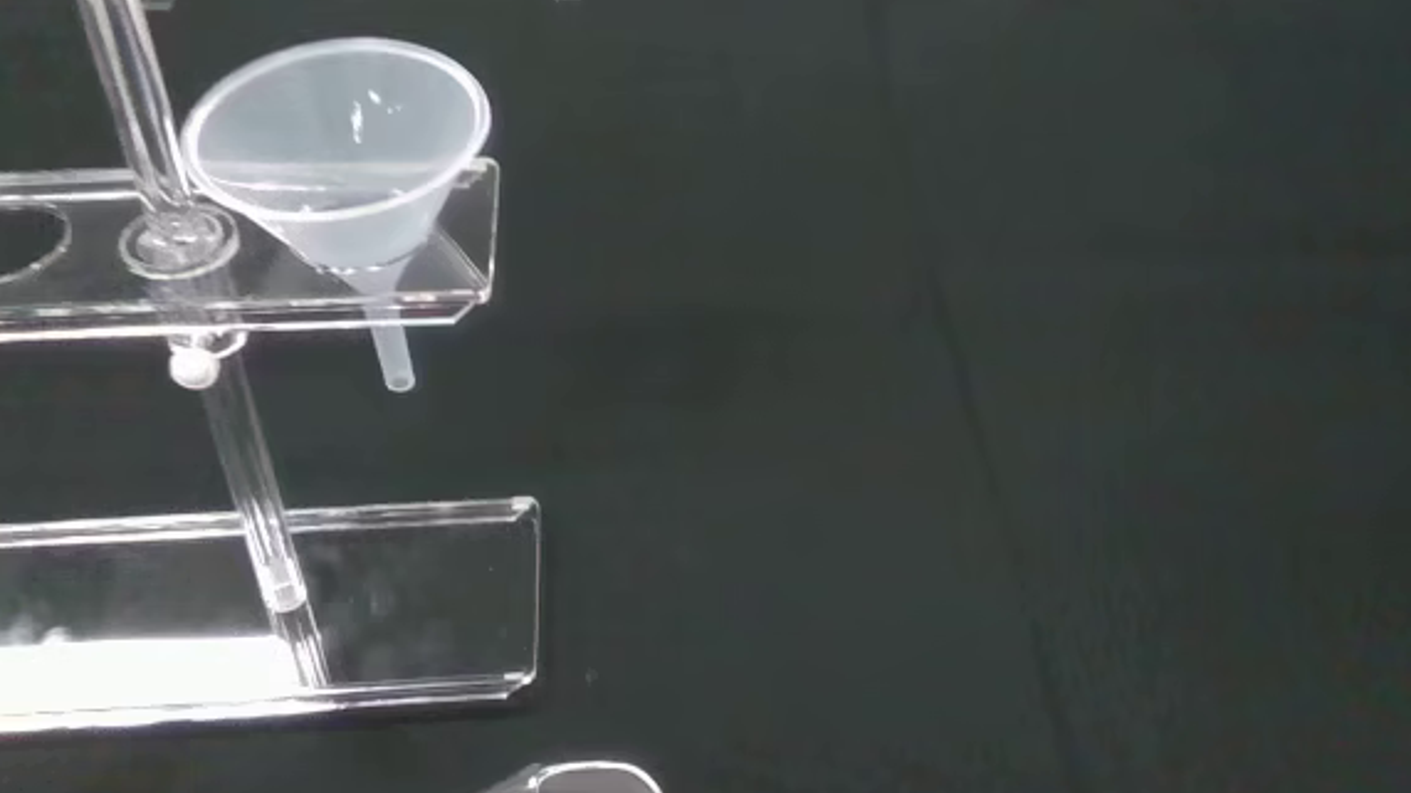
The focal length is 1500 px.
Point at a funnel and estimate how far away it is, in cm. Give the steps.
Pixel: (339, 154)
Opposite edges: (295, 253), (473, 78)
Apparent span = √((473 - 295)² + (253 - 78)²) = 250 px
Real span ≈ 7.7 cm
Distance = focal length · real span / apparent span = 1500 · 7.7 / 250 = 46.2 cm
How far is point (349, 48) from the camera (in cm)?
48.7
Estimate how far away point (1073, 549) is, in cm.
62.9
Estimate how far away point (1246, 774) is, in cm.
55.1
